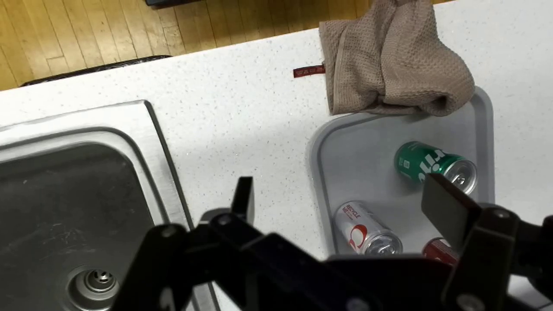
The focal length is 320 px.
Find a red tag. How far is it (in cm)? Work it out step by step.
Location: (308, 71)
Opposite edges: (293, 73), (324, 68)
Span in pixels = sqrt((324 - 293)^2 + (73 - 68)^2) = 31 px
Physical span: about 4.5 cm
Distance = focal length * physical span / span in pixels = 320 * 4.5 / 31 = 46.5 cm
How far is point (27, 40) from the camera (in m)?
1.065
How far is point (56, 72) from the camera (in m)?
1.108
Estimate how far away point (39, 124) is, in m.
0.379
